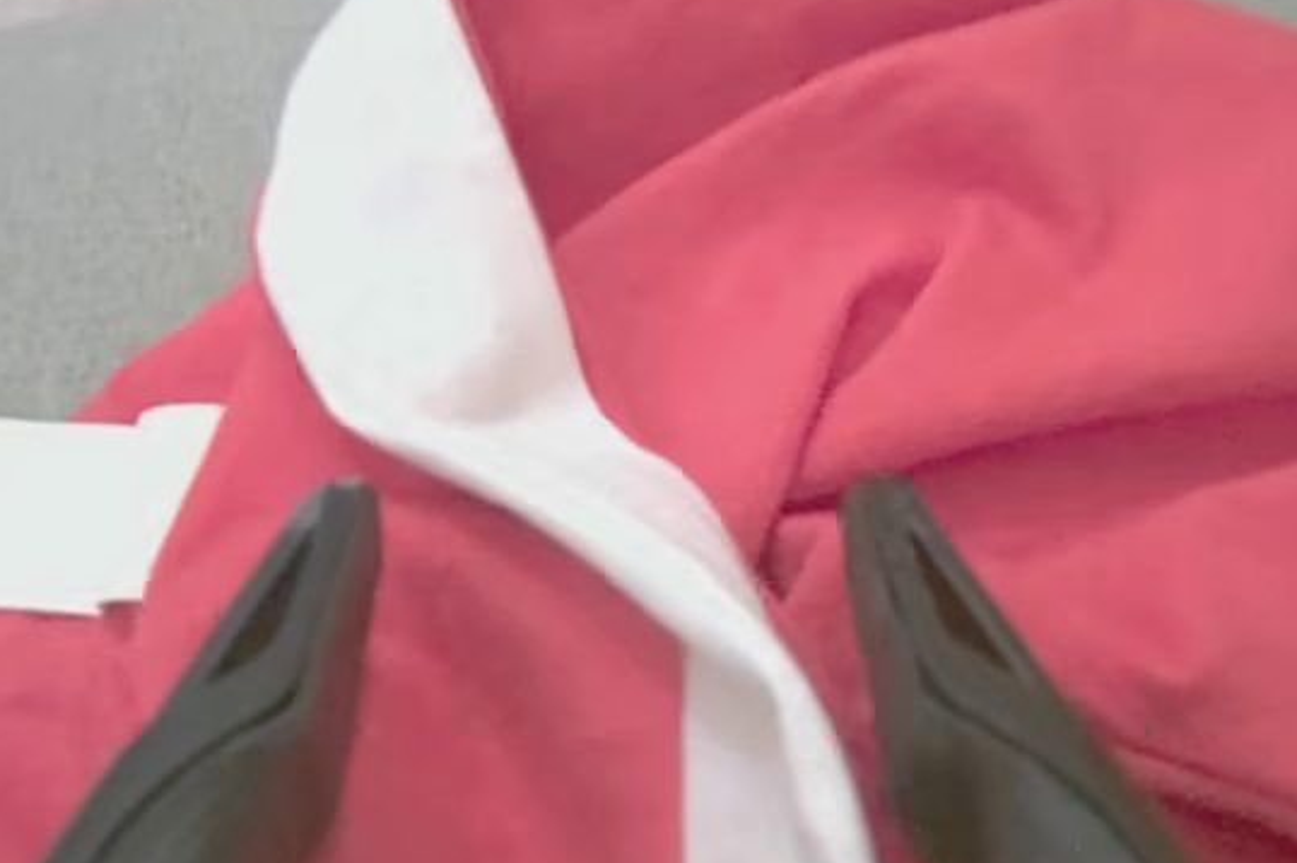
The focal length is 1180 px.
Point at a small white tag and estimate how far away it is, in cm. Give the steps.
Pixel: (20, 509)
Edges: (33, 423), (33, 611)
Size in the image = 611 - 423 = 188 px
Physical size: about 2.4 cm
Distance = focal length * physical size / size in the image = 1180 * 2.4 / 188 = 15.1 cm
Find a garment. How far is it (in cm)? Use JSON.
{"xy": [791, 196], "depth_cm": 13.6}
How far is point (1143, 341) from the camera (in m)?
0.117
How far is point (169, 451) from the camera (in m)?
0.146
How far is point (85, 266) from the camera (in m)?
0.258
